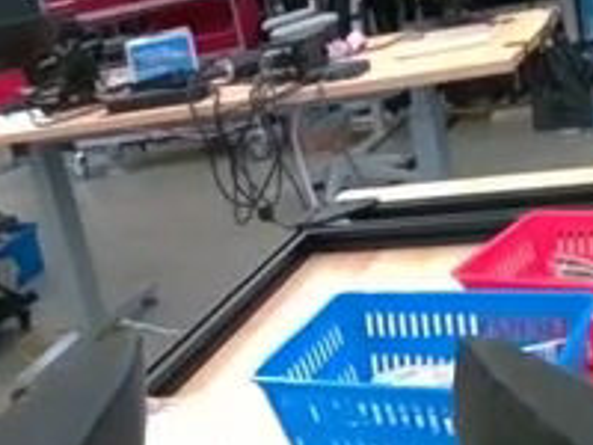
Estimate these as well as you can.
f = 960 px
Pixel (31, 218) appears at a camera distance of 380.4 cm.
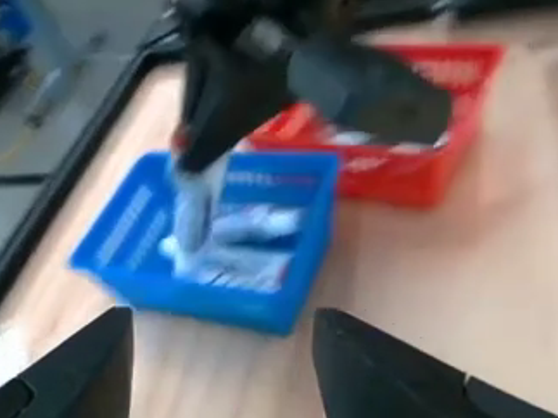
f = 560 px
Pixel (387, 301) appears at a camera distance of 33.9 cm.
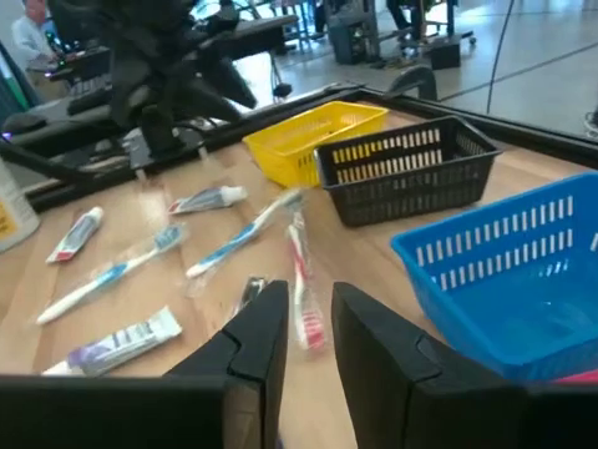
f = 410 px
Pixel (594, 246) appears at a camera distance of 27.8 cm.
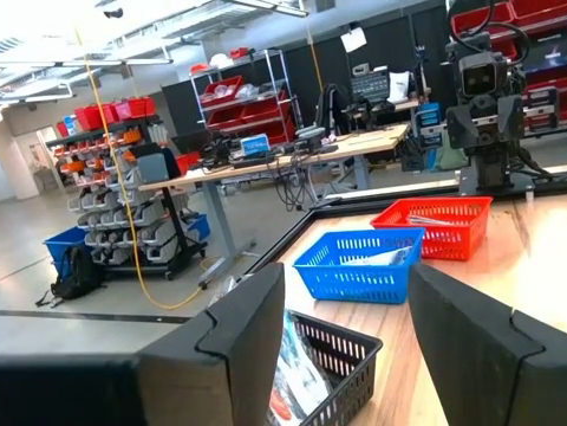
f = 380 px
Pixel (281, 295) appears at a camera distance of 10.0 cm.
